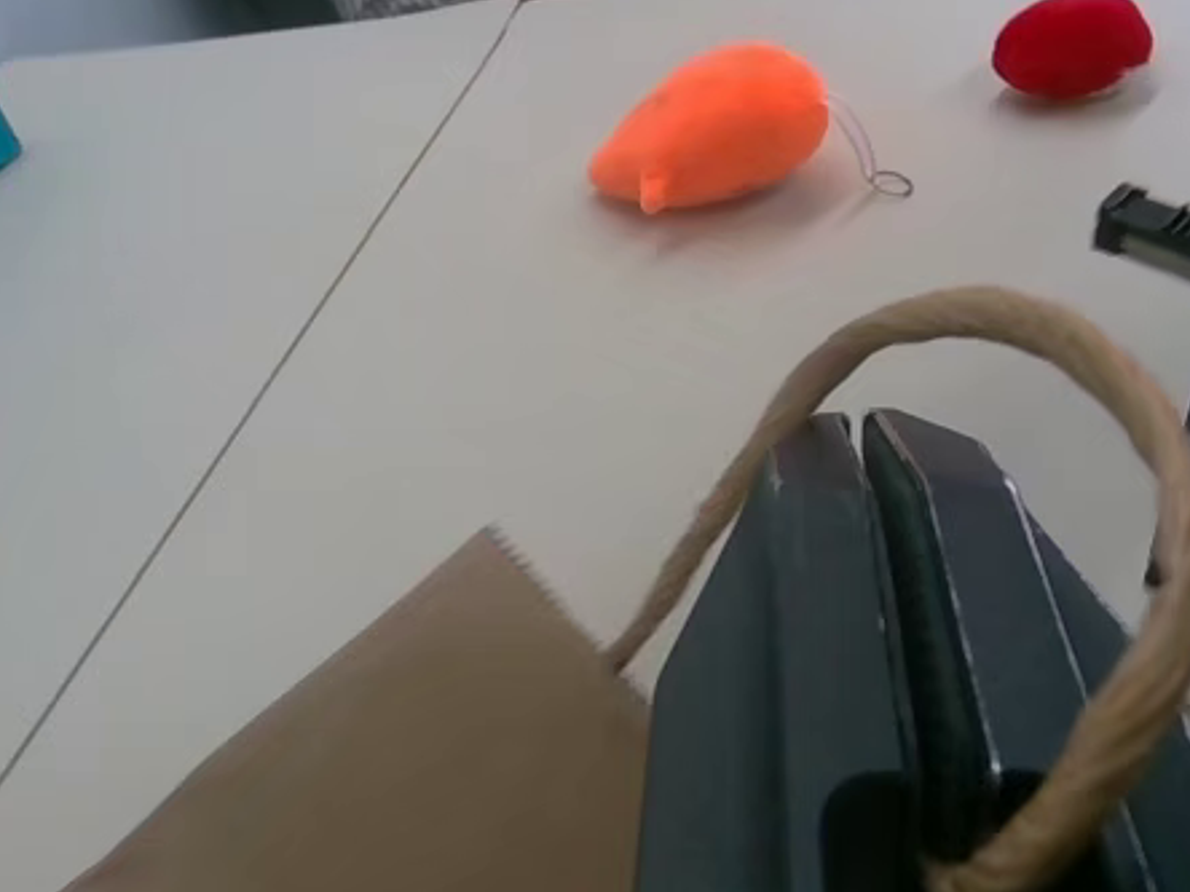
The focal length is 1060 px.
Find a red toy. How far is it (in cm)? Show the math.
Location: (1073, 41)
Edge pixels: (1005, 79), (1140, 12)
Span in pixels = sqrt((1140 - 1005)**2 + (79 - 12)**2) = 151 px
Actual span ~ 6.7 cm
Distance from the camera = focal length * actual span / span in pixels = 1060 * 6.7 / 151 = 47.0 cm
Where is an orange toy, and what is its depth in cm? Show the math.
Location: (738, 113)
Edge pixels: (590, 169), (823, 91)
Span in pixels = sqrt((823 - 590)**2 + (169 - 91)**2) = 246 px
Actual span ~ 11.2 cm
Distance from the camera = focal length * actual span / span in pixels = 1060 * 11.2 / 246 = 48.3 cm
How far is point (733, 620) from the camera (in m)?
0.068
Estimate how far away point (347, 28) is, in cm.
82.3
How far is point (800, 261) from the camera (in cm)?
43.2
